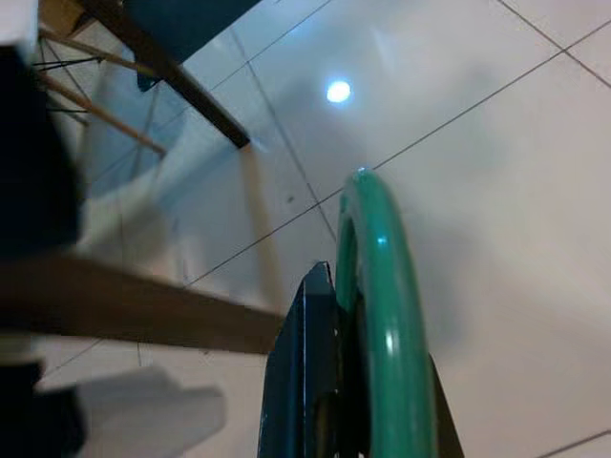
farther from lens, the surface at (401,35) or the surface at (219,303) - The surface at (401,35)
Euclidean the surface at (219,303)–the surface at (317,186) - 498 mm
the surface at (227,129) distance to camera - 970 mm
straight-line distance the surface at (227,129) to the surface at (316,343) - 956 mm
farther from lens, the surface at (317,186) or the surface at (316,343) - The surface at (317,186)
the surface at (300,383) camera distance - 66 mm
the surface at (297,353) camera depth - 70 mm
